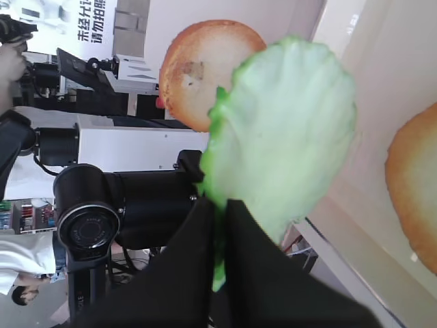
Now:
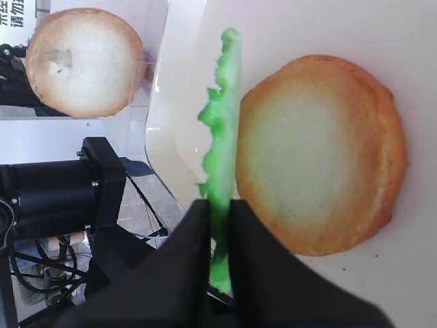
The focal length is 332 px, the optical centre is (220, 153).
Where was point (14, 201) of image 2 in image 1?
[120, 210]
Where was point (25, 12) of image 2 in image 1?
[104, 29]
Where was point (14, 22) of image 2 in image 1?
[94, 39]
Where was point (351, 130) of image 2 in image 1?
out of view
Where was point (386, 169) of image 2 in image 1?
out of view
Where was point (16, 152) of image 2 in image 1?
[100, 159]
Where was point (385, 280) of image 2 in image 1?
out of view
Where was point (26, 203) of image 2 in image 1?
[129, 214]
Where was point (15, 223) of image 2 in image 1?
[118, 232]
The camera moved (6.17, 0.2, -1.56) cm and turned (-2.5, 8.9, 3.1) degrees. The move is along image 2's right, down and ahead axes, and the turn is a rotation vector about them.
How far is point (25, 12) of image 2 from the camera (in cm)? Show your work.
Match in image 1: (104, 29)
Lens distortion: small
With the camera's turn undone = (104, 29) rotated by (2.5, -8.9, -3.1) degrees = (32, 11)
Shift in x = 32 - 25 = 7 px, too small to triangulate
Depth by eye ~ 244.7 cm
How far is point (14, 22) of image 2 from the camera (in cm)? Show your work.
Match in image 1: (94, 39)
Lens distortion: small
With the camera's turn undone = (94, 39) rotated by (2.5, -8.9, -3.1) degrees = (21, 22)
Shift in x = 21 - 14 = 7 px, too small to triangulate
Depth by eye ~ 244.9 cm
